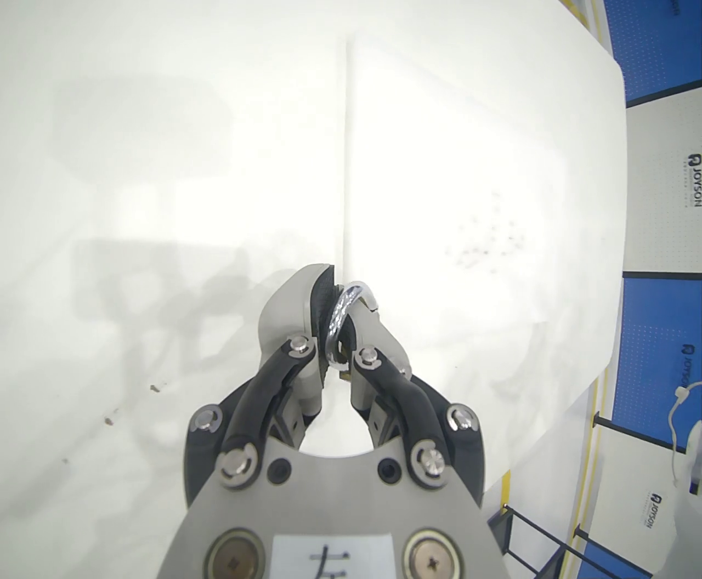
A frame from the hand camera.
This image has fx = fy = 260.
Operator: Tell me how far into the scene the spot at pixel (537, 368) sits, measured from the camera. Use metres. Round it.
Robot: 0.33 m
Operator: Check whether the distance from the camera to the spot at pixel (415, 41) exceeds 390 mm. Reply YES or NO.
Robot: NO
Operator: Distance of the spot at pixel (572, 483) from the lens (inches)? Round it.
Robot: 99 in
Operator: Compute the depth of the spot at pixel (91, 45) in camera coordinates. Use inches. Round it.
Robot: 4 in
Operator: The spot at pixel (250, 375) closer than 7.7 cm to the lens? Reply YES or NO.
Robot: NO
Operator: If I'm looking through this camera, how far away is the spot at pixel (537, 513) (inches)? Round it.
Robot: 84 in
